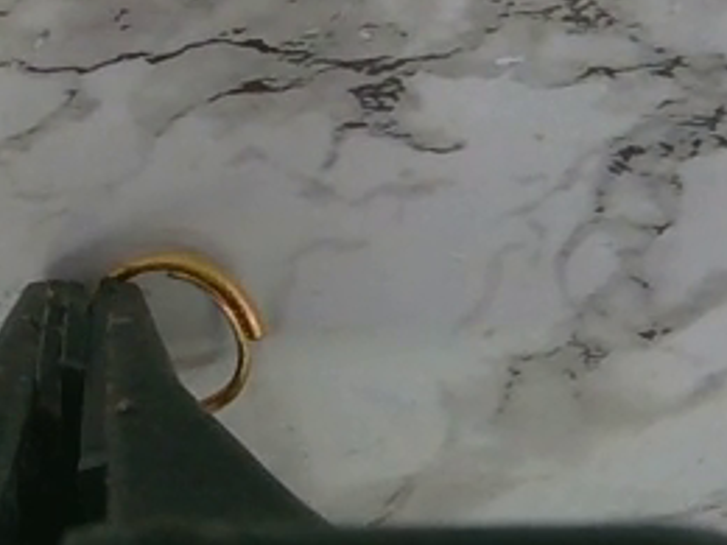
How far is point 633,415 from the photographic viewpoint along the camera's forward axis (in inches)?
6.66

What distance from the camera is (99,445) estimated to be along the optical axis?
91 millimetres

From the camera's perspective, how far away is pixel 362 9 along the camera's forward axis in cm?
13.2

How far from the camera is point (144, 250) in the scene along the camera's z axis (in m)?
0.145

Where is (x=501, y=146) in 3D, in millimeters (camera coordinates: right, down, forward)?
(15, -15, 144)

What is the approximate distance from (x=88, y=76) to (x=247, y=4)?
0.020m

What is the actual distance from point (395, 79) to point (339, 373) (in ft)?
0.136

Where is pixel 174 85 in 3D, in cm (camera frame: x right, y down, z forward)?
(-2.1, -2.1, 13.4)

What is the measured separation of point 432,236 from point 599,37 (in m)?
0.030

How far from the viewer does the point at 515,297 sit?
0.156 m

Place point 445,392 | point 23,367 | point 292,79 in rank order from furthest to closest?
point 445,392 > point 292,79 > point 23,367

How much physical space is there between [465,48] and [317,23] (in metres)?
0.017

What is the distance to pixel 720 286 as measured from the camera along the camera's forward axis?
15.9 centimetres

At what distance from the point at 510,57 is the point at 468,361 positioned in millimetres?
42

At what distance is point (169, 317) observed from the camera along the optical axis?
0.151m

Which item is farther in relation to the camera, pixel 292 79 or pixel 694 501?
pixel 694 501

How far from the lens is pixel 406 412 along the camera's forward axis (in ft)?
0.539

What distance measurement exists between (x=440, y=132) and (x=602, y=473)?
0.058 m

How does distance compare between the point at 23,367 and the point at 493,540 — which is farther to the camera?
the point at 23,367

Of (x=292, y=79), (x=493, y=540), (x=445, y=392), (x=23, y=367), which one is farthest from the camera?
(x=445, y=392)

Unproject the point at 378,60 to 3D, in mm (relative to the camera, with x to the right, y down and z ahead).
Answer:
(1, -24, 136)

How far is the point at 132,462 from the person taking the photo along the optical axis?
8.8 cm
